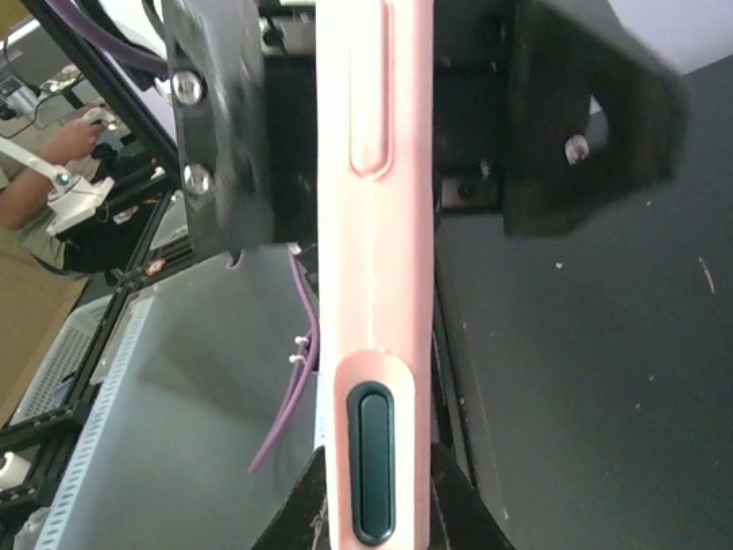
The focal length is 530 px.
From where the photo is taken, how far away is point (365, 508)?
6.8 centimetres

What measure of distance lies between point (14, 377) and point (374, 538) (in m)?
3.375

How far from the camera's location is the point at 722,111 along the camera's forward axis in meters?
0.587

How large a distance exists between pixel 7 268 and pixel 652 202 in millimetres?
3489

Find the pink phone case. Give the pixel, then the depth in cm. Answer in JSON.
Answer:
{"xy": [370, 231], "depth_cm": 6.6}

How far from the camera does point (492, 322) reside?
529 mm

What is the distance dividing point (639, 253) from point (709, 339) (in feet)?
0.380

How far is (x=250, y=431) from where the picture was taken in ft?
1.885

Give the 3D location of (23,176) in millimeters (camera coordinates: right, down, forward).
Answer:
(-881, -253, 1347)

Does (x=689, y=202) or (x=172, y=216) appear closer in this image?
(x=689, y=202)

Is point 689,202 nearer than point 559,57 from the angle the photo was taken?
No

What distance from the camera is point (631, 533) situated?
34.6 cm

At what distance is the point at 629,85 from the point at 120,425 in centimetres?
74.2

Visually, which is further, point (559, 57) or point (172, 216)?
point (172, 216)

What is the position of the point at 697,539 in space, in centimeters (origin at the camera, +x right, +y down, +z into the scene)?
(20.9, 16.7, 32.7)

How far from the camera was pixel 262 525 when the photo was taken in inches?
18.95

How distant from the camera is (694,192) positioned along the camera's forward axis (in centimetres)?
52.5

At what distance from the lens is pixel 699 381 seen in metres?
0.395
